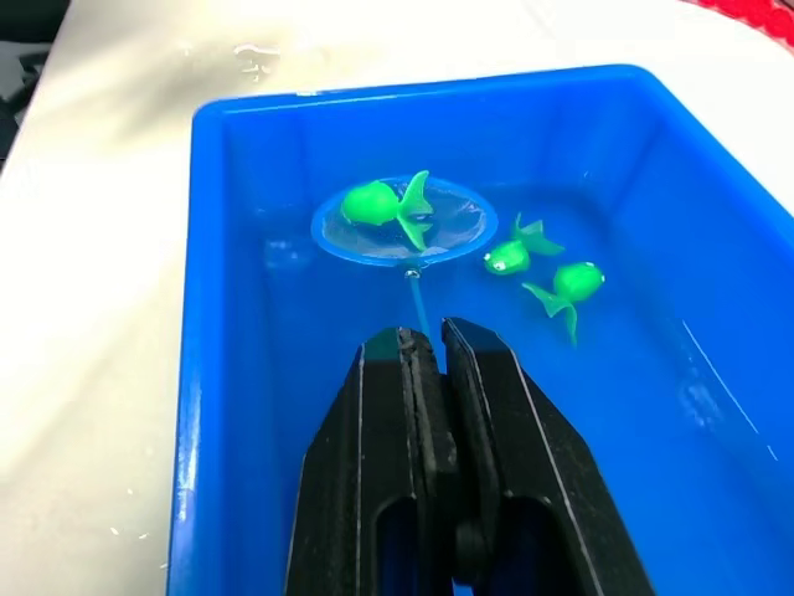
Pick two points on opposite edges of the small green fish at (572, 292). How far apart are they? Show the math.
Actual size: about 3.1 cm
Edges: (548, 315), (598, 269)
Size in the image = sqrt((598 - 548)^2 + (315 - 269)^2) = 68 px
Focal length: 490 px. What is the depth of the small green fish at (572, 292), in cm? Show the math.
Depth = focal length * actual size / size in the image = 490 * 3.1 / 68 = 22.3 cm
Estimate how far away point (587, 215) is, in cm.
24.9
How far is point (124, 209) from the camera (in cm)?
27.0
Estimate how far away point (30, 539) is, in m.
0.173
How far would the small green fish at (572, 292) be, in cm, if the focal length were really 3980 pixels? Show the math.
Depth = focal length * actual size / size in the image = 3980 * 3.1 / 68 = 181.4 cm
